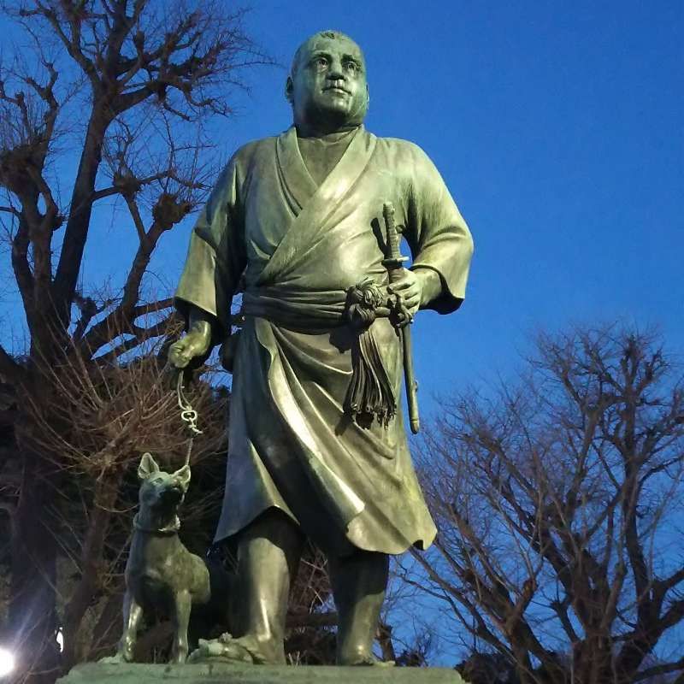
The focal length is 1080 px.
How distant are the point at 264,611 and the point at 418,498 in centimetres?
72

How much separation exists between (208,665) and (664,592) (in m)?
13.6

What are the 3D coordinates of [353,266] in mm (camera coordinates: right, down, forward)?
(45, -296, 4230)

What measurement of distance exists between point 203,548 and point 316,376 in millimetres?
10281

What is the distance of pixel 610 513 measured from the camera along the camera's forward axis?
16.1m

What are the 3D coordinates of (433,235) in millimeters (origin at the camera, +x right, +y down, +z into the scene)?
(388, -449, 4570)

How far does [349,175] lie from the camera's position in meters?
4.43

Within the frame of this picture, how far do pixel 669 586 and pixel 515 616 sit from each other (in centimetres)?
254

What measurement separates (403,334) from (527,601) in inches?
459

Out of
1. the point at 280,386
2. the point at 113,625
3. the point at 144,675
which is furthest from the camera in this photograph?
the point at 113,625

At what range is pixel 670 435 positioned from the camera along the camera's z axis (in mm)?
17297

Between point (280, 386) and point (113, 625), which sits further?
point (113, 625)

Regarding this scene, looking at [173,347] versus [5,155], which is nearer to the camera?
[173,347]

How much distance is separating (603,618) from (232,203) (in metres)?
11.9

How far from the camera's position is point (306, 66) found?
4.57 metres

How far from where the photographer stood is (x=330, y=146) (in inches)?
180

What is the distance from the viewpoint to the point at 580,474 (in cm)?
1639

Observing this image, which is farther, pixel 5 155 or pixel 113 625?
pixel 5 155

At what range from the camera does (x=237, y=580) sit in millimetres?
3996

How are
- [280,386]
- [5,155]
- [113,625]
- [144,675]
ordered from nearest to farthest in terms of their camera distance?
[144,675] < [280,386] < [113,625] < [5,155]

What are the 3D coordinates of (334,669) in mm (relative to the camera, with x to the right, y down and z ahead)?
(-23, 1052, 3480)

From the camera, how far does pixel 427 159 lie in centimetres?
472

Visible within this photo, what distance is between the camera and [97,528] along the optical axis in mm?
12281
